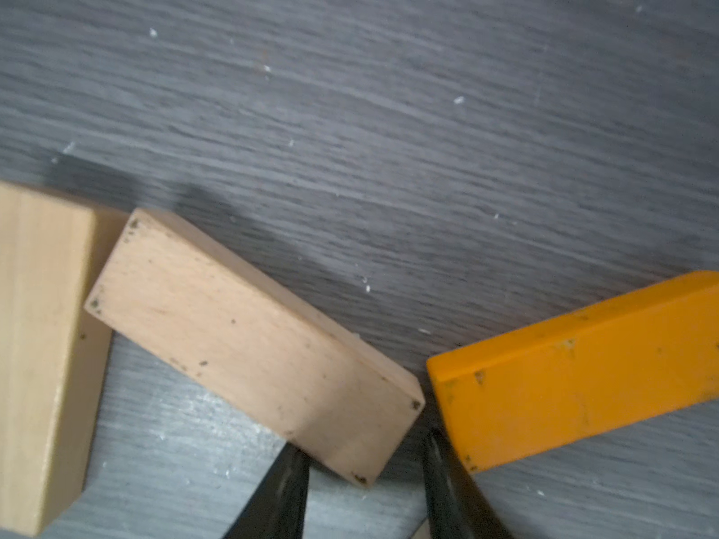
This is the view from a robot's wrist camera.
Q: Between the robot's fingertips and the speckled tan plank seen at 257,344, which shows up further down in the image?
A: the robot's fingertips
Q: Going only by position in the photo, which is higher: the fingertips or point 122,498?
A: the fingertips
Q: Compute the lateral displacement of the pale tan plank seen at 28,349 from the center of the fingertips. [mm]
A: 92 to the left
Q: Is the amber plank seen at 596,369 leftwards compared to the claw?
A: no
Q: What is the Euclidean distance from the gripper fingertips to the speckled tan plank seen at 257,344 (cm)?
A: 4.9
